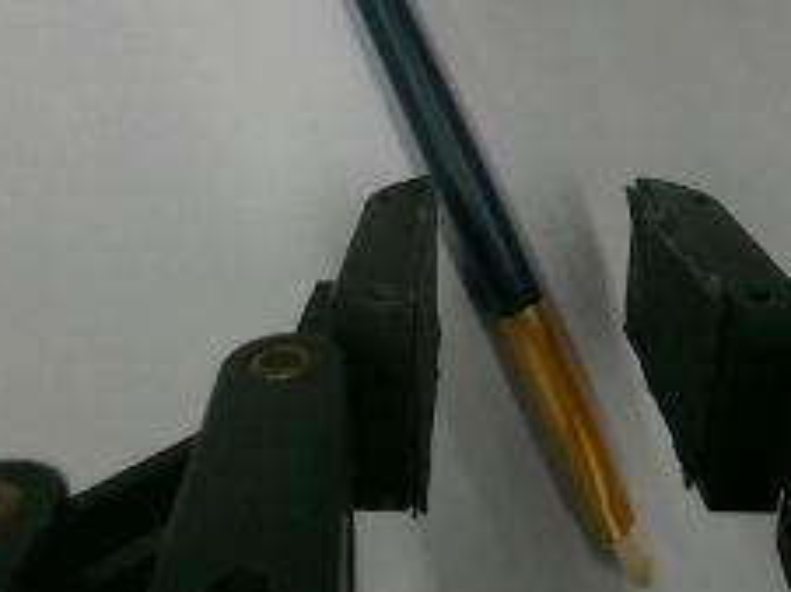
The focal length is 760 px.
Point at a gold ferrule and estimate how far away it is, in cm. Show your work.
Position in the image: (530, 327)
Edge pixels: (522, 310), (628, 531)
Size in the image = sqrt((628 - 522)^2 + (531 - 310)^2) = 245 px
Real size ≈ 3.4 cm
Depth = focal length * real size / size in the image = 760 * 3.4 / 245 = 10.5 cm
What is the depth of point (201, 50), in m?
0.117
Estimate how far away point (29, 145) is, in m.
0.113
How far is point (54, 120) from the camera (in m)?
0.114
